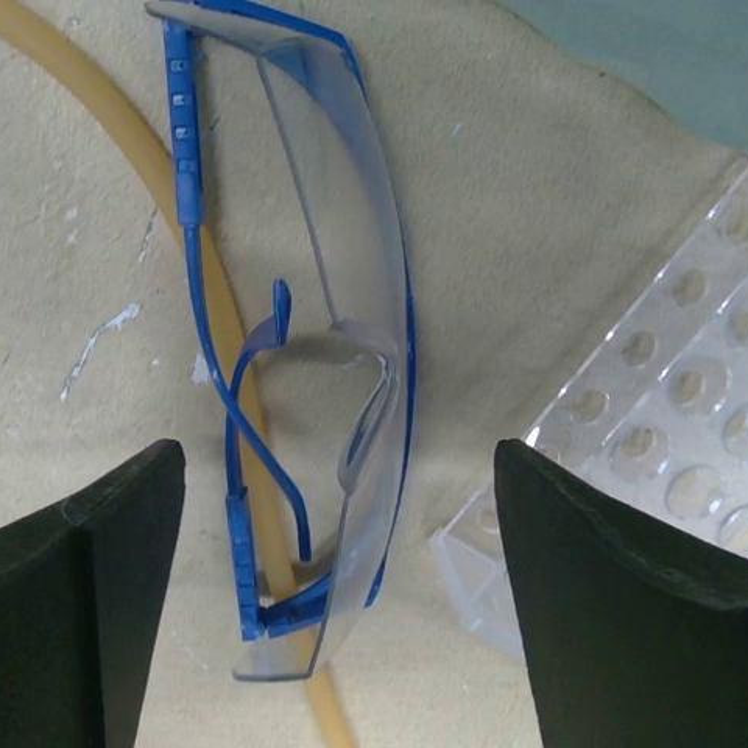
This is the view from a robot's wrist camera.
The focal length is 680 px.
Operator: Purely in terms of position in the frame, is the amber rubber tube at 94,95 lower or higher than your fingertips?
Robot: In the frame, the amber rubber tube at 94,95 appears higher than the fingertips.
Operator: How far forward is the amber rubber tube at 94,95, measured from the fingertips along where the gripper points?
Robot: The amber rubber tube at 94,95 is 0.054m ahead.
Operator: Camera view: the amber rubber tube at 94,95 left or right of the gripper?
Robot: Left, I think.
